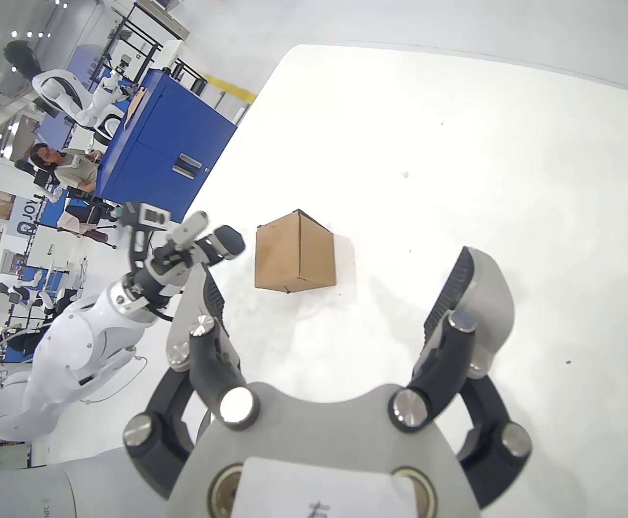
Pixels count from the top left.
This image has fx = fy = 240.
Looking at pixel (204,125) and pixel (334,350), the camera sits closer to pixel (334,350).
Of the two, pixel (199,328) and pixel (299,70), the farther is pixel (299,70).
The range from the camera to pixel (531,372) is 19.8 cm.
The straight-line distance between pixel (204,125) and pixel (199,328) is 126.7 cm.
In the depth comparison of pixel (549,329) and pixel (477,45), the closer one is pixel (549,329).
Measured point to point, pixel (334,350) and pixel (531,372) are 20.0 cm apart.
